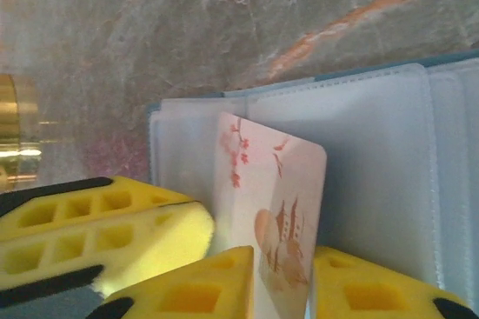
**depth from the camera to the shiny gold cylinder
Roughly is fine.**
The depth at the shiny gold cylinder is 40 cm.

